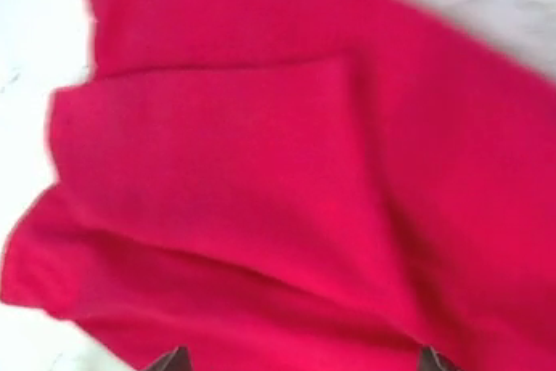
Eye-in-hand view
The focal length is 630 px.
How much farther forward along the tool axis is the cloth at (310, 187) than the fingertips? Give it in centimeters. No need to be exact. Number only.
11
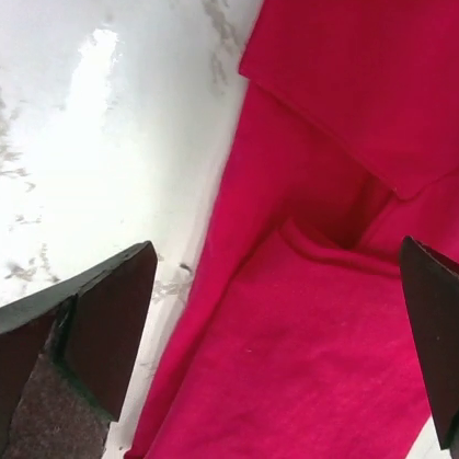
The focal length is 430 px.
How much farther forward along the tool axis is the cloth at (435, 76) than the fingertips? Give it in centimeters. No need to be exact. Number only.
7
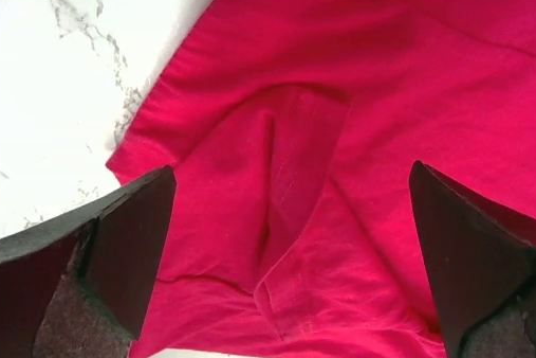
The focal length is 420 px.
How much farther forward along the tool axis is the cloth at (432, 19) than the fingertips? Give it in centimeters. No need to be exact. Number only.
6
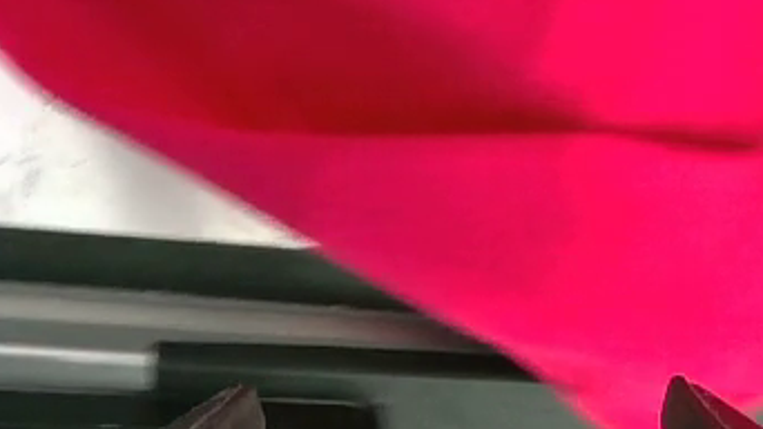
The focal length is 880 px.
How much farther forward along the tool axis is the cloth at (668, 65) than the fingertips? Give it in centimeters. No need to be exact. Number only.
5
